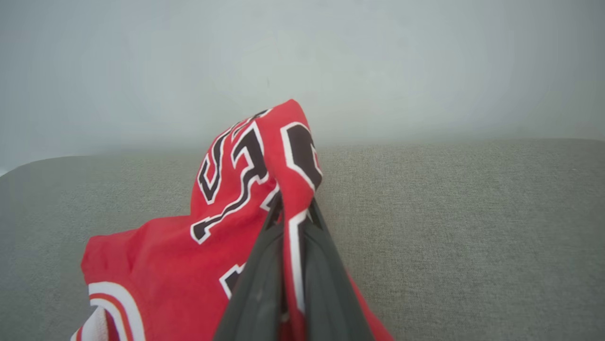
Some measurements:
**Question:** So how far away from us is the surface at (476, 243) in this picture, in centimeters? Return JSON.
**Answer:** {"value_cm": 16.1}

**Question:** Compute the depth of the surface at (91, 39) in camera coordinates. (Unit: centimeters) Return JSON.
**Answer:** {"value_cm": 33.8}

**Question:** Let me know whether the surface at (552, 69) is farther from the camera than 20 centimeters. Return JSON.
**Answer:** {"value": true}

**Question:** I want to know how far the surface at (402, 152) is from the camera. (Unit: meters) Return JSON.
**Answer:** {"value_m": 0.235}

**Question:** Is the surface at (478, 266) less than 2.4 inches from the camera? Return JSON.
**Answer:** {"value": false}

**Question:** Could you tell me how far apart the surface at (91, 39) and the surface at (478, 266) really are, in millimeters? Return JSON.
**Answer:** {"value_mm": 548}

